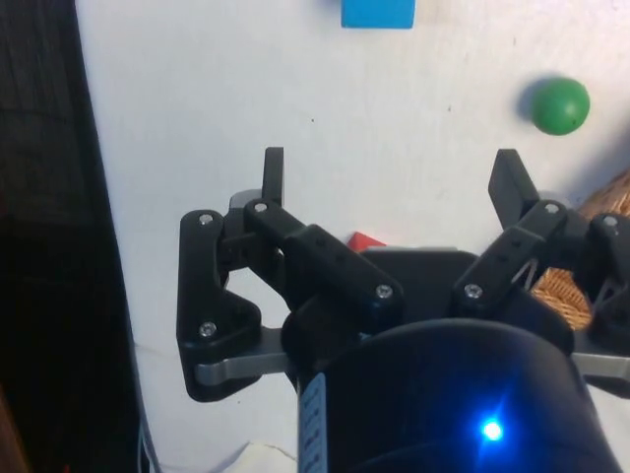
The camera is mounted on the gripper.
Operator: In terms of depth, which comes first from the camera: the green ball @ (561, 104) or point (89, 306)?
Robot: Looks like the green ball @ (561, 104).
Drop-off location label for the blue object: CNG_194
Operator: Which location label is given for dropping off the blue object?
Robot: The blue object's drop-off location label is CNG_194.
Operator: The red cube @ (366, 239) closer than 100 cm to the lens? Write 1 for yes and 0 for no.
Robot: 1
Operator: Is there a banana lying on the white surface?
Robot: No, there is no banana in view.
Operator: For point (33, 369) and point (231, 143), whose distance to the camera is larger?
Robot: Point (33, 369) is further.
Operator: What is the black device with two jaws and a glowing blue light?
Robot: A robot gripper
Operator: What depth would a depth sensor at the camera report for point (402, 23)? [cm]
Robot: Somewhere near 40.1 cm.
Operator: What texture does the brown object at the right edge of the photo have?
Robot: A woven, wicker-like texture
